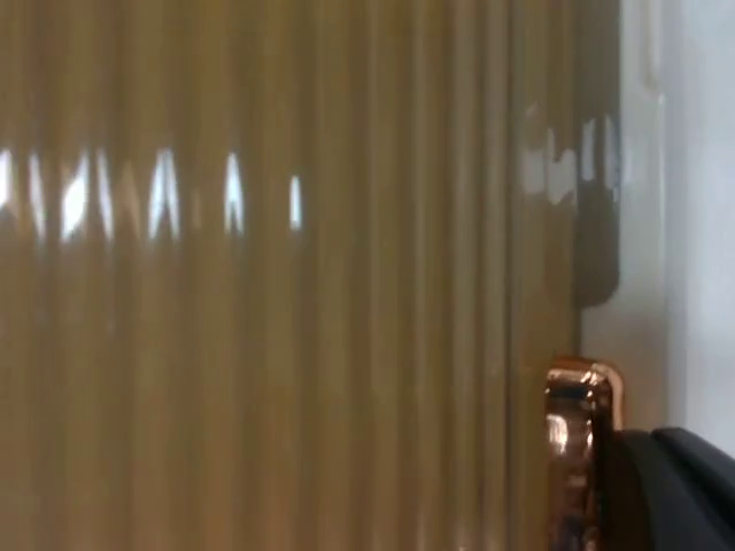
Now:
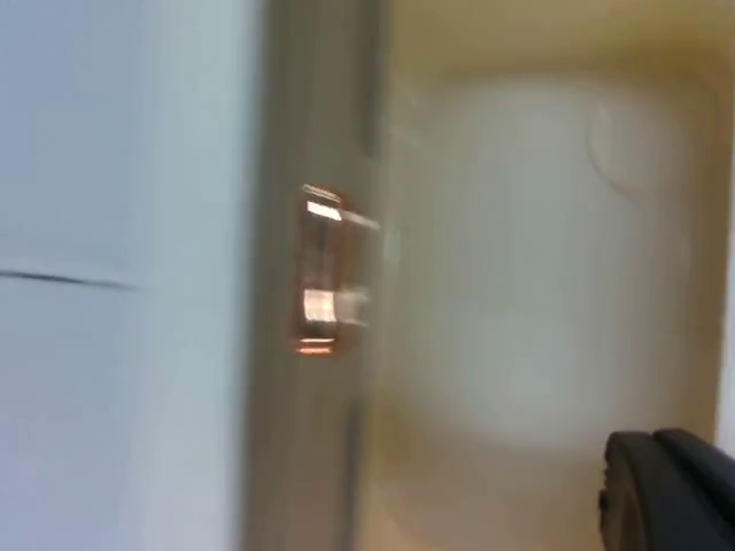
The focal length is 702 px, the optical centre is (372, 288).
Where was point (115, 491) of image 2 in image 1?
out of view
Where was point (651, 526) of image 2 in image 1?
on the gripper
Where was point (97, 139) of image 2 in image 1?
out of view
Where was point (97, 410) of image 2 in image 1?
out of view
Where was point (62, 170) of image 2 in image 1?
out of view
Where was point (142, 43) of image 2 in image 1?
out of view
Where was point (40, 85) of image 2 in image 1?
out of view
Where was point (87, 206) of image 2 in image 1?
out of view
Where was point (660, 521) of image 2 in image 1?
on the gripper
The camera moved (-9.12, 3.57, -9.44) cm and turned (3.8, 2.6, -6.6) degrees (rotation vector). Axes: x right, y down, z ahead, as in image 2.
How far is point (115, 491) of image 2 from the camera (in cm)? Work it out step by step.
Match in image 1: out of view, so can't triangulate
Depth ≈ 51.7 cm
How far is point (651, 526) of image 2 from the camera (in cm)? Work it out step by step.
Match in image 1: it moves with the camera, so can't triangulate
Depth ≈ 8.7 cm
